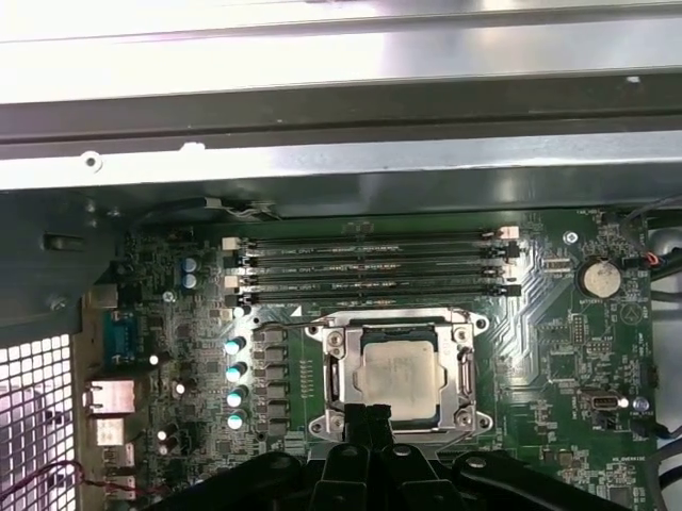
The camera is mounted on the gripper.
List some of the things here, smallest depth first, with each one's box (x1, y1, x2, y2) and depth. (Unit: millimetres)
- red wire: [0, 460, 157, 502]; 174 mm
- black cable: [620, 194, 682, 257]; 227 mm
- cylindrical capacitor: [148, 351, 172, 366]; 230 mm
- cylindrical capacitor: [157, 424, 178, 442]; 231 mm
- cylindrical capacitor: [226, 362, 247, 383]; 231 mm
- cylindrical capacitor: [226, 385, 248, 408]; 232 mm
- metal CPU socket bracket: [305, 308, 492, 445]; 232 mm
- cylindrical capacitor: [224, 336, 246, 356]; 232 mm
- cylindrical capacitor: [227, 410, 246, 430]; 232 mm
- cylindrical capacitor: [175, 378, 197, 395]; 234 mm
- cylindrical capacitor: [181, 274, 198, 290]; 234 mm
- cylindrical capacitor: [159, 436, 179, 456]; 234 mm
- cylindrical capacitor: [181, 258, 198, 274]; 234 mm
- green motherboard: [105, 209, 656, 510]; 235 mm
- black cable: [651, 291, 682, 303]; 249 mm

